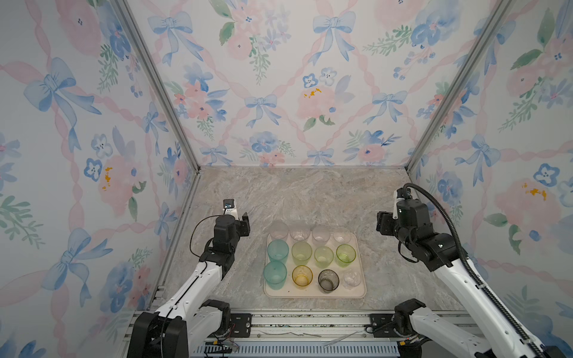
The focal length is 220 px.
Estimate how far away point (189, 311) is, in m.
0.459
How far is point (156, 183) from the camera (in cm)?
91.0
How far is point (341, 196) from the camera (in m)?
1.128
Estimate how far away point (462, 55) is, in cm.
85.1
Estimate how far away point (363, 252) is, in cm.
93.3
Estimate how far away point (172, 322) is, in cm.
41.9
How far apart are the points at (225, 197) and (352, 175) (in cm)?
68.6
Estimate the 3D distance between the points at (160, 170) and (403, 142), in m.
1.183
